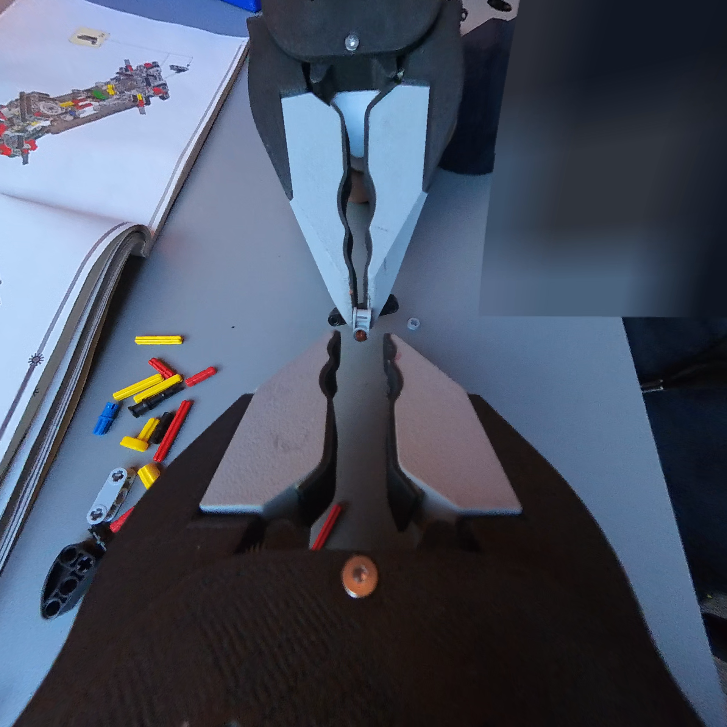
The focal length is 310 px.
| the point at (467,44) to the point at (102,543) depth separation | 8.1 centimeters. |
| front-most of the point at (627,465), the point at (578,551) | The point at (578,551). |
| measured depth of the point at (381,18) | 12.0 centimeters. |
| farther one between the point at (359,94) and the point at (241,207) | The point at (241,207). |
